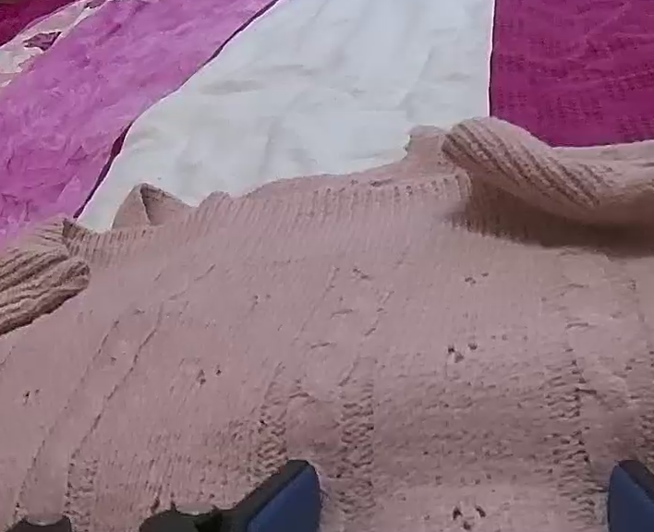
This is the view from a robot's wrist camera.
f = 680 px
Input: As seen in the photo, which lies farther from the camera: the surface at (449, 441) or the surface at (117, 259)?
Output: the surface at (117, 259)
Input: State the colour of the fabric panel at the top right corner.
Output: It is a deep magenta.
Input: is the ribbed cuff @ (30, 277) more distant from the lens than the surface at (498, 84)
Output: no
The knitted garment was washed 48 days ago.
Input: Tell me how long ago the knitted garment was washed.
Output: 48 days ago
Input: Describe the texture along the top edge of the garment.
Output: It has a ribbed texture with fine parallel ridges.
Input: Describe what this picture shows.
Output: A knitted garment lies spread out on a fabric surface with panels of different colours, with parts of a gripper visible at the bottom edge.
